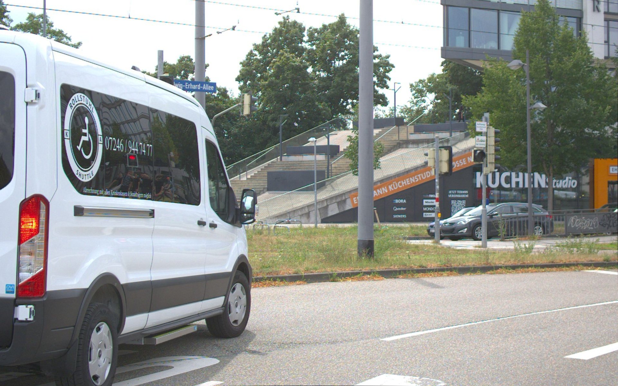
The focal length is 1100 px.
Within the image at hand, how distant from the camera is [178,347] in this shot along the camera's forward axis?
9217 millimetres

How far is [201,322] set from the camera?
1002 centimetres

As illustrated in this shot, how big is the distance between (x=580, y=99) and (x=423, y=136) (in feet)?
69.9

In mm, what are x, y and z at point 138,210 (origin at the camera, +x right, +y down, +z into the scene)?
(-1258, 158, 8214)

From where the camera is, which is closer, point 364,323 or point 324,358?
point 324,358

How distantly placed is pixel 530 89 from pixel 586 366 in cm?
4083

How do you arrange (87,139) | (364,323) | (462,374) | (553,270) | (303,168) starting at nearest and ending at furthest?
1. (87,139)
2. (462,374)
3. (364,323)
4. (553,270)
5. (303,168)

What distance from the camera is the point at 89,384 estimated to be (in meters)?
7.38

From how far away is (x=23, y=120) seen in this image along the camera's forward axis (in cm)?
652

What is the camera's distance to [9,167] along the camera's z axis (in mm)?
6509

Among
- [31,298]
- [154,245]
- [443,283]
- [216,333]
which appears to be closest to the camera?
[31,298]

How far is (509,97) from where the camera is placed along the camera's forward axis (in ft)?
166

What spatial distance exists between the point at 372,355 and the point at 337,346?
23.0 inches

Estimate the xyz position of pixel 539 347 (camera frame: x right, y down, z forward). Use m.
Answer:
(2.42, 1.64, 11.46)

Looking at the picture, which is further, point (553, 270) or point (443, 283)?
point (553, 270)

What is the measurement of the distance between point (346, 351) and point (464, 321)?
2.97 metres

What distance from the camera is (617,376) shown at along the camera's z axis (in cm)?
985

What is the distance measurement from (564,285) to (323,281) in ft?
13.8

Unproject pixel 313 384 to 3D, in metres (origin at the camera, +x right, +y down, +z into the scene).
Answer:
(0.05, 1.60, 9.05)

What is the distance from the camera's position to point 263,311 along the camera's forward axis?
14051mm

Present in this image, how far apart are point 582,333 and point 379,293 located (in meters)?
4.34

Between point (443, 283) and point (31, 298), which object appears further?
point (443, 283)

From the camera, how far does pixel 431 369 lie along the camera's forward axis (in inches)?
394
